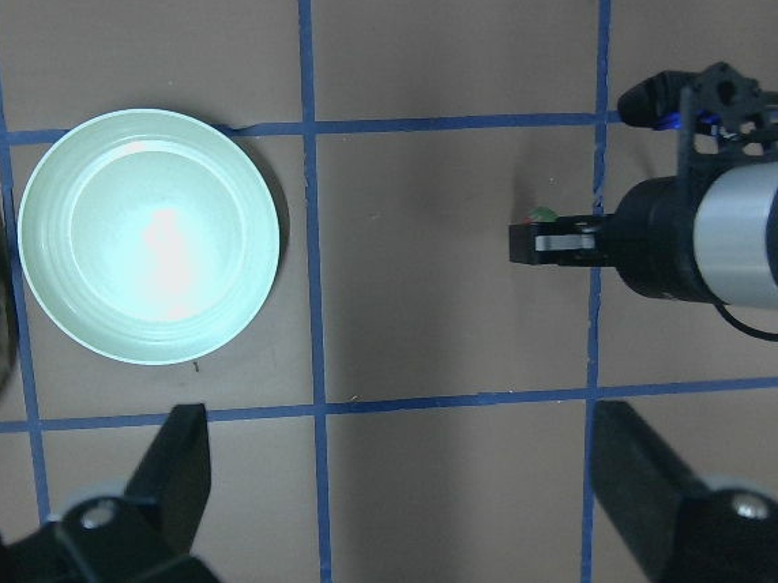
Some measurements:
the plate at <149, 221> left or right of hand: left
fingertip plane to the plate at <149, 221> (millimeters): 346
